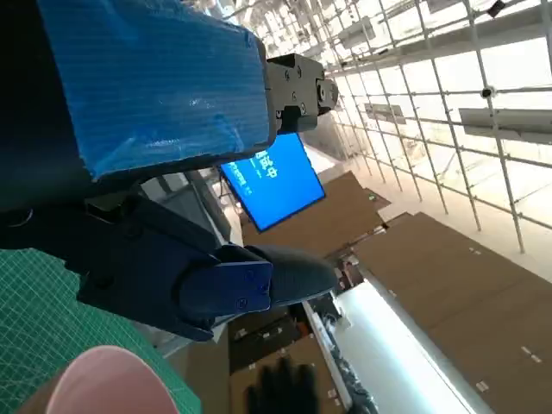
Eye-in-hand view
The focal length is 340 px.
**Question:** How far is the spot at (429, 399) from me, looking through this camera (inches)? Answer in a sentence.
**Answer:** The camera is separated from the spot at (429, 399) by 81.6 in.

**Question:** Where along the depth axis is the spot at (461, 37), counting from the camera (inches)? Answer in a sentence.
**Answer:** From the viewpoint of this photo, the spot at (461, 37) is 111.3 in away.

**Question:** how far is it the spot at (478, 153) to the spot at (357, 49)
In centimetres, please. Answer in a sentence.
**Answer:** The distance from the spot at (478, 153) to the spot at (357, 49) is 216.5 cm.

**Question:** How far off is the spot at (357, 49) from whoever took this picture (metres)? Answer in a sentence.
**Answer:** Relative to the camera, the spot at (357, 49) sits at a depth of 4.451 m.

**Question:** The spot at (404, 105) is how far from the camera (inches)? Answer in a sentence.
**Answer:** In this image, the depth of the spot at (404, 105) is roughly 166.0 in.

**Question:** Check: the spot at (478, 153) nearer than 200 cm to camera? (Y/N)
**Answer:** N.

